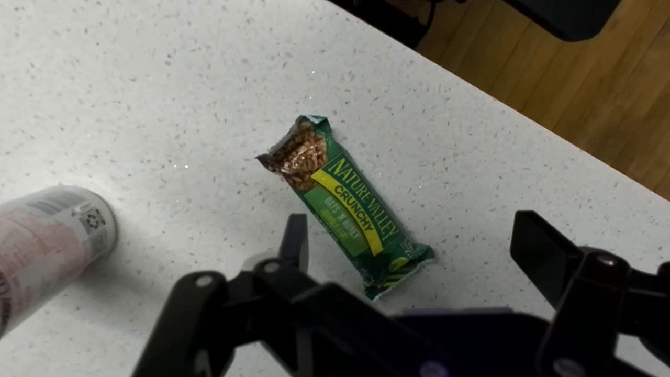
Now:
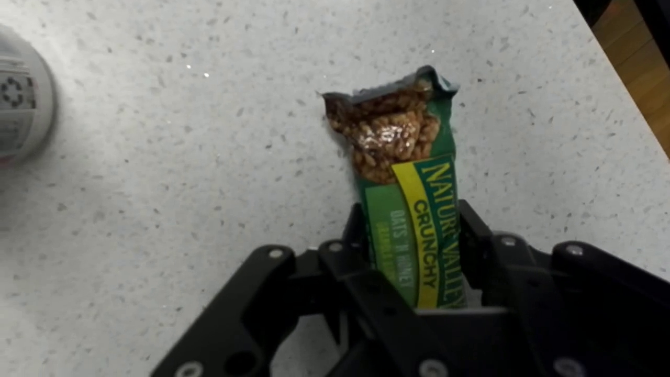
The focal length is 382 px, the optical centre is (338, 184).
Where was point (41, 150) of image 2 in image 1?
[115, 244]
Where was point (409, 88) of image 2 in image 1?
[297, 131]
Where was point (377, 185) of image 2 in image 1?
[308, 190]
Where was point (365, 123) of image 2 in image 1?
[285, 160]
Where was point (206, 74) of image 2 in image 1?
[186, 166]
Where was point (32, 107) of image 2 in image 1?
[104, 224]
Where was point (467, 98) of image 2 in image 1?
[343, 116]
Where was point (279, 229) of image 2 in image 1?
[266, 237]
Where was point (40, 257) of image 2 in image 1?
[139, 304]
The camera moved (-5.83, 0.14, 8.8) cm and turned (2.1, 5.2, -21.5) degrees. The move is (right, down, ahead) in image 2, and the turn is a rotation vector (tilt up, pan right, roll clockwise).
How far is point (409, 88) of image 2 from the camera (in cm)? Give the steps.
Same point in image 1: (297, 131)
Lens distortion: small
With the camera's turn undone = (297, 131) rotated by (-2.1, -5.2, 21.5) degrees = (283, 127)
Disparity in x = 283 - 409 = -126 px
Pixels from centre = 283 - 338 = -55 px
Depth = (focal length * move right - pixels from centre * move ahead) / disparity = (382 * (-5.83) - (-55) * 8.8) / (-126) = (-2227.06 - (-484)) / (-126) = -1743.06 / (-126) = 13.8 cm
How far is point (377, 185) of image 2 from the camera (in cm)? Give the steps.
Same point in image 1: (308, 190)
Lens distortion: small
With the camera's turn undone = (308, 190) rotated by (-2.1, -5.2, 21.5) degrees = (271, 186)
Disparity in x = 271 - 377 = -106 px
Pixels from centre = 271 - 338 = -67 px
Depth = (focal length * move right - pixels from centre * move ahead) / disparity = (382 * (-5.83) - (-67) * 8.8) / (-106) = (-2227.06 - (-589.6)) / (-106) = -1637.46 / (-106) = 15.4 cm
